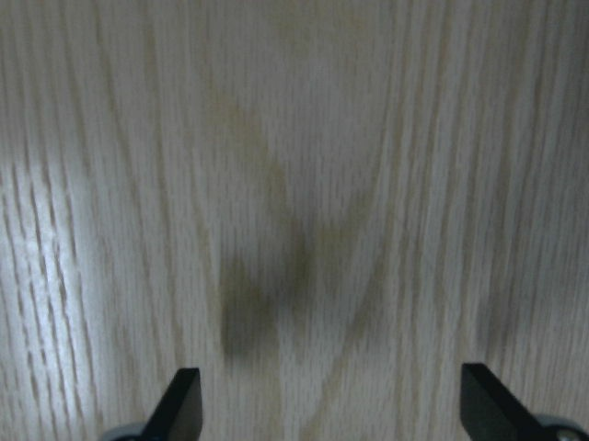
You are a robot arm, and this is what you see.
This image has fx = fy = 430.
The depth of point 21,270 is 7 in.
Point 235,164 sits 7 in from the camera.
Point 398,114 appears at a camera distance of 7 in.
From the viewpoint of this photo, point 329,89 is 7 in away.
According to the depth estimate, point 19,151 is 6 in from the camera.
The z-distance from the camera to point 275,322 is 7 in.
